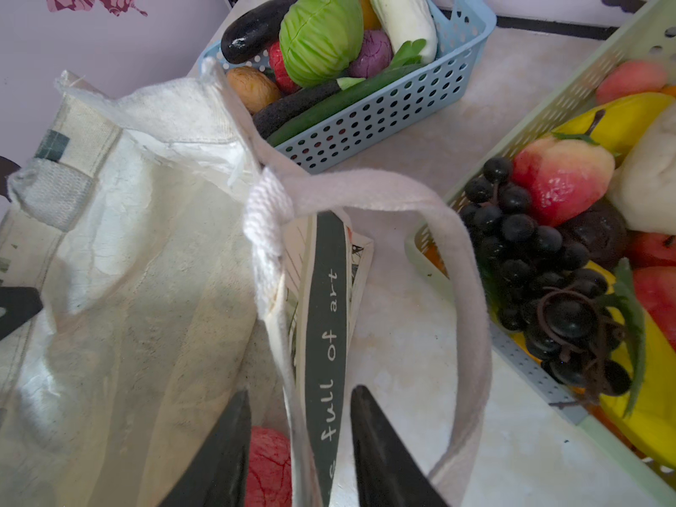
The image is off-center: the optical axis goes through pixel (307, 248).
**Question:** In the camera's frame, with x right, y down, z forward, what is the (x, y, z) position of the green cabbage in centimetres?
**Answer:** (2.3, -20.3, 28.6)

